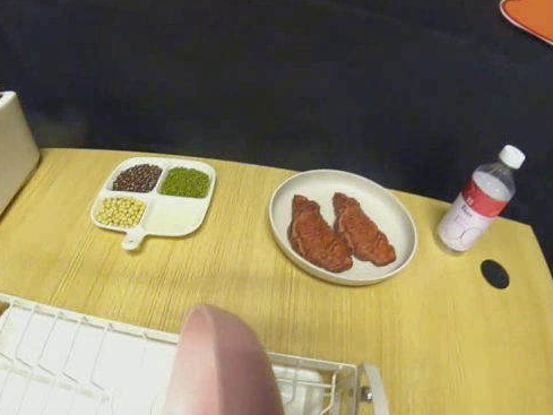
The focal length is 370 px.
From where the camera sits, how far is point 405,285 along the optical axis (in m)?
0.416

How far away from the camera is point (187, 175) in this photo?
506mm

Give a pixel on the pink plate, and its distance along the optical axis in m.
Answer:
(226, 395), 0.106 m

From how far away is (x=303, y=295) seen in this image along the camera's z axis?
1.266ft

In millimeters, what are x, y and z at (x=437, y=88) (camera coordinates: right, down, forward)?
(229, -207, 477)

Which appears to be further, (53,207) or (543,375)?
(53,207)

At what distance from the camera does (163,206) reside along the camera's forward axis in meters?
0.454

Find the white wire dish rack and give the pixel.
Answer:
[24,404]

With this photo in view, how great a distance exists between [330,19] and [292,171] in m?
0.269

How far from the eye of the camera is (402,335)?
362 millimetres

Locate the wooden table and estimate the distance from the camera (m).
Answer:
(476, 370), 0.336 m

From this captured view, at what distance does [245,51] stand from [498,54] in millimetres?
354

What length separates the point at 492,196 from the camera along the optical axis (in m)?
0.393

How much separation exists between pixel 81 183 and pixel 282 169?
0.299m

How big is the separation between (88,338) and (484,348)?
44.0 cm

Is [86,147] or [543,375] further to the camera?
[86,147]

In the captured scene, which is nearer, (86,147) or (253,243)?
(253,243)

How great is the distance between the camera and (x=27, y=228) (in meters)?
0.413

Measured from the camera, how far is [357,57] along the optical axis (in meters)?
0.468

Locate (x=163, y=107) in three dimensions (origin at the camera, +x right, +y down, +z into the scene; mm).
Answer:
(-177, -194, 570)
